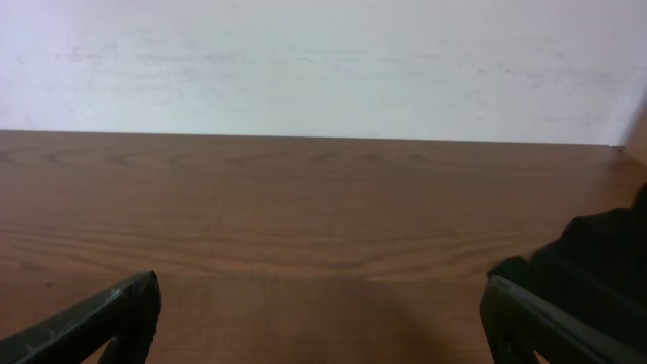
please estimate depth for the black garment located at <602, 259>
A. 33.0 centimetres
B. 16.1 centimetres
A
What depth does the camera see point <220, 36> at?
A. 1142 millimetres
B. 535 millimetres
B
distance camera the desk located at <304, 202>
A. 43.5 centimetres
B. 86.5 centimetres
A
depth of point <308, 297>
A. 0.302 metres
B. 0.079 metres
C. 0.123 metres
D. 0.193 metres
A
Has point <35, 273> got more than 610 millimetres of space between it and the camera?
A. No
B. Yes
A
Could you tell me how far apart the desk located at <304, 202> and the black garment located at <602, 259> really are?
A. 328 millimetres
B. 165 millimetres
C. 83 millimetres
A
